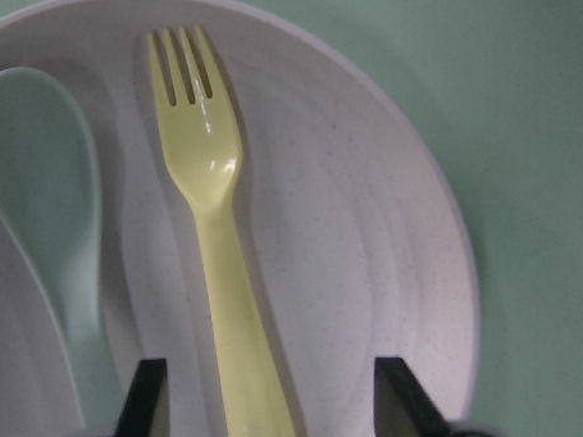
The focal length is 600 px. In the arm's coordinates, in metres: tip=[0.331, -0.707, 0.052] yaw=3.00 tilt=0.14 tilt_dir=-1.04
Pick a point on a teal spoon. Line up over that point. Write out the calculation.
Teal spoon: at (31, 135)
Going straight down, the gripper lands at: (272, 353)
Gap right in the picture ≈ -0.074 m
Gap up in the picture ≈ 0.072 m
Picture right, in the arm's axes = (cos(yaw), sin(yaw)) = (cos(3.00), sin(3.00)) = (-0.990, 0.141)
Picture up, in the arm's axes = (-sin(yaw), cos(yaw)) = (-0.141, -0.990)
Move = gap right × picture right + gap up × picture up = -0.074 × (-0.990, 0.141) + 0.072 × (-0.141, -0.990) = (0.063, -0.082) m
Goal = tip + move = (0.331, -0.707) + (0.063, -0.082) = (0.394, -0.789) m
Length of the move = √(0.063² + (-0.082)²) = 0.103 m
Lined up before the move (within 0.02 m)? 0.103 ≥ 0.02, so no
